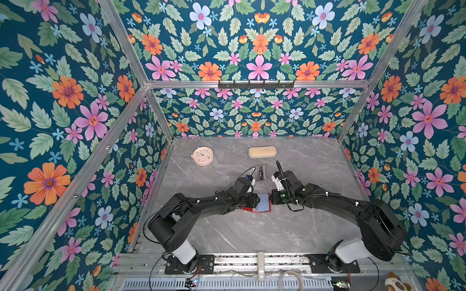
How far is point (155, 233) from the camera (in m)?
0.463
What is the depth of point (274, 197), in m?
0.778
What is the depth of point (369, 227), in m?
0.437
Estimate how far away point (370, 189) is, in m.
0.992
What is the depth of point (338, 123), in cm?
117.6
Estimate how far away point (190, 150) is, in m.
1.179
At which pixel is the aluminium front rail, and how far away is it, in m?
(275, 262), 0.772 m
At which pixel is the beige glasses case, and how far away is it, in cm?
(259, 151), 110.6 cm
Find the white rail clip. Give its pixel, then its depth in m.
(261, 266), 0.717 m
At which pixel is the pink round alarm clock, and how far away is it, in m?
(202, 156), 1.106 m
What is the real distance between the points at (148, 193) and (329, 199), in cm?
95.6
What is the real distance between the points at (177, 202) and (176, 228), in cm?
6.8
